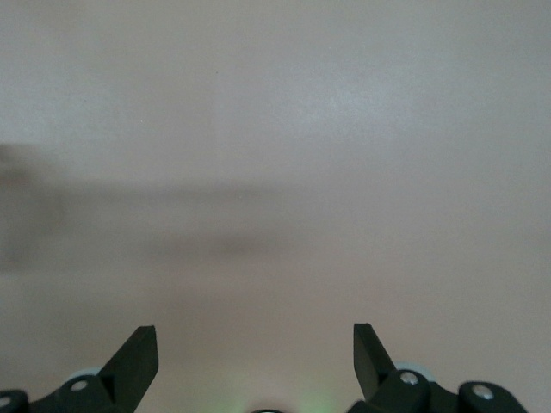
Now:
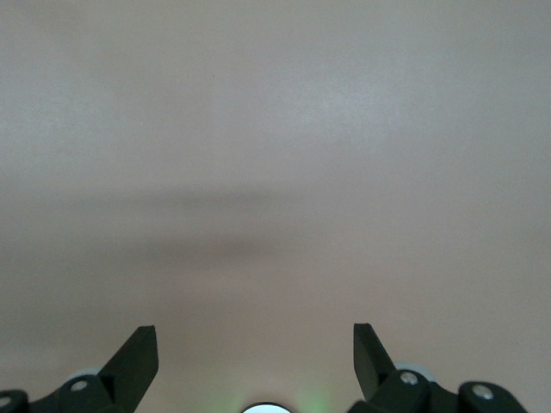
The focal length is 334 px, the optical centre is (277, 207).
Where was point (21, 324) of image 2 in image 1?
[17, 327]
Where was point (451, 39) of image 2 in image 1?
[466, 35]
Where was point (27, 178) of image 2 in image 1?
[22, 177]
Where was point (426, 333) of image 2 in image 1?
[433, 339]
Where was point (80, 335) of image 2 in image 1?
[78, 339]
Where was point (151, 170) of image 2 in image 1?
[151, 170]
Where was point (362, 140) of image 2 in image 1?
[370, 141]
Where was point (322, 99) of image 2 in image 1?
[330, 97]
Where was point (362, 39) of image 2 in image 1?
[372, 34]
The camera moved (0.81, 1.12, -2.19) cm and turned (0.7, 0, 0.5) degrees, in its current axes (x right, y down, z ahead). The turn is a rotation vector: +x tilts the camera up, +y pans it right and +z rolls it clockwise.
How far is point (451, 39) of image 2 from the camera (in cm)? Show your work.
In image 1: (466, 35)
Lens distortion: small
Without the rotation = (466, 35) rotated by (-0.7, 0, -0.5) degrees = (463, 39)
Parallax in x = 463 - 451 = 12 px
Pixels from centre = 463 - 277 = 186 px
Depth = (focal length * move right - pixels from centre * move ahead) / parallax = (334 * 0.81 - 186 * (-2.19)) / 12 = (270.54 - (-407.34)) / 12 = 677.88 / 12 = 56.5 cm
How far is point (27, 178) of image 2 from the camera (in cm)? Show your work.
In image 1: (22, 177)
Lens distortion: small
Without the rotation = (22, 177) rotated by (-0.7, 0, -0.5) degrees = (22, 183)
Parallax in x = 22 - 27 = -5 px, too small to triangulate
Depth by eye: about 63.4 cm
